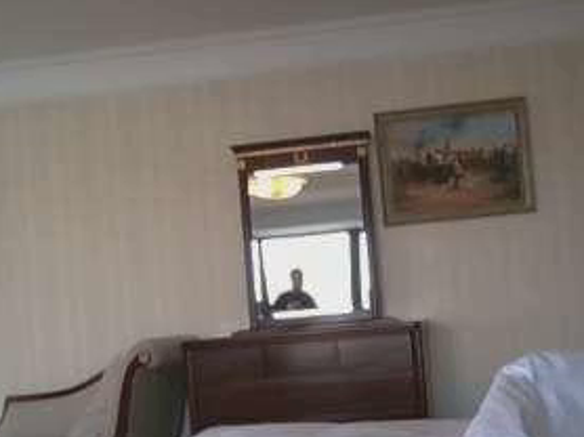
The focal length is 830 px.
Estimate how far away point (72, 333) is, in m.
4.45
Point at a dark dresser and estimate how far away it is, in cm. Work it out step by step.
Position in the image: (358, 370)
Endpoints: (187, 381), (424, 367)
Size in pixels = √((424 − 187)² + (381 − 367)²) = 237 px
Actual size ≈ 112.0 cm
Depth = focal length × actual size ÷ size in pixels = 830 × 112.0 ÷ 237 = 392.2 cm
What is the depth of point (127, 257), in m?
4.42
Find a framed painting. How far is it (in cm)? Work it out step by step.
Position in the image: (452, 160)
Endpoints: (381, 168), (527, 154)
Size in pixels = √((527 − 381)² + (168 − 154)²) = 147 px
Actual size ≈ 75.2 cm
Depth = focal length × actual size ÷ size in pixels = 830 × 75.2 ÷ 147 = 424.6 cm
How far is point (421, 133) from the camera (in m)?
4.27
